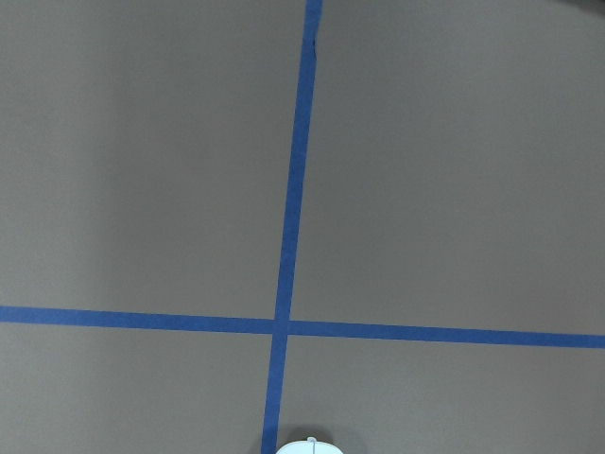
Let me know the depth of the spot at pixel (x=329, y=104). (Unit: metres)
approximately 0.271 m
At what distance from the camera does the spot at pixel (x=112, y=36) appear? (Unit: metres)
approximately 0.248 m
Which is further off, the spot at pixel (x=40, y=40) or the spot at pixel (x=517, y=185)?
the spot at pixel (x=517, y=185)
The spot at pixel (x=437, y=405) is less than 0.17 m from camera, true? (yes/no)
no
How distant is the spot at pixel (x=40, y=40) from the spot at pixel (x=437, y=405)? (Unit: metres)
approximately 0.339 m
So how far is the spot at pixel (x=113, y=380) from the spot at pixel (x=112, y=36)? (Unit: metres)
approximately 0.206 m
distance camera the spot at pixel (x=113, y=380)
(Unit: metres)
approximately 0.274 m
